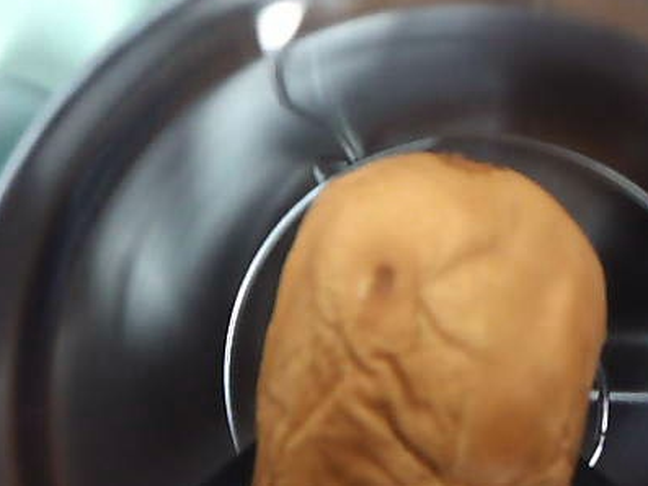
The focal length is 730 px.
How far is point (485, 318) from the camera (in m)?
0.087
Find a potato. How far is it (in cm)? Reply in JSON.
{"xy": [425, 419], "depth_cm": 8.8}
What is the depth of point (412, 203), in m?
0.091
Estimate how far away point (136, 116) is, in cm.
12.8
